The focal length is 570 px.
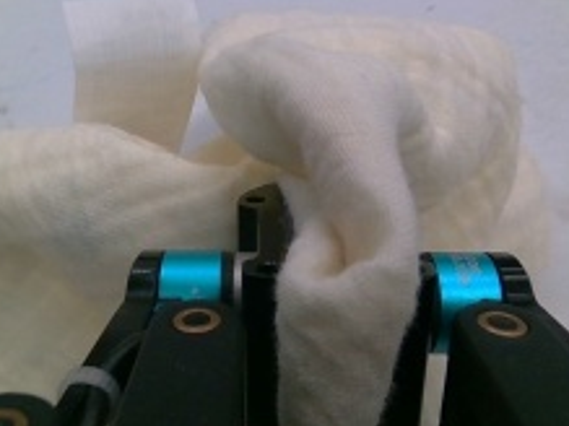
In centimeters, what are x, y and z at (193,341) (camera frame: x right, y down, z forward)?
(-1.1, 1.6, 6.8)

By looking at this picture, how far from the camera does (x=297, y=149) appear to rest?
0.096m

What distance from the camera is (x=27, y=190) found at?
100 mm

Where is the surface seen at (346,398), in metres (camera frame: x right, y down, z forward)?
(0.009, 0.027, 0.082)

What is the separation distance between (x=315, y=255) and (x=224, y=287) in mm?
14

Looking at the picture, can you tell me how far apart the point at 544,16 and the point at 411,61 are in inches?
5.32

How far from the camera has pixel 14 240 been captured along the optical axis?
0.110m

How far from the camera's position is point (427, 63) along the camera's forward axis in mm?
114

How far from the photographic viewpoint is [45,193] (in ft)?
0.327

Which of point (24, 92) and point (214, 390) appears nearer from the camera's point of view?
point (214, 390)

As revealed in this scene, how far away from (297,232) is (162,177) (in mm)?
28

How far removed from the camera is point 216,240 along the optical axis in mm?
109

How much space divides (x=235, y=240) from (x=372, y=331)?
0.127 feet

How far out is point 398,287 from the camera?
0.078m

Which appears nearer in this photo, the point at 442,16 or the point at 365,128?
the point at 365,128

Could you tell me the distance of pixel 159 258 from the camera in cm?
8.7

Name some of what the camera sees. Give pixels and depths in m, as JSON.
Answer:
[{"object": "cream cloth", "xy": [229, 190], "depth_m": 0.104}]
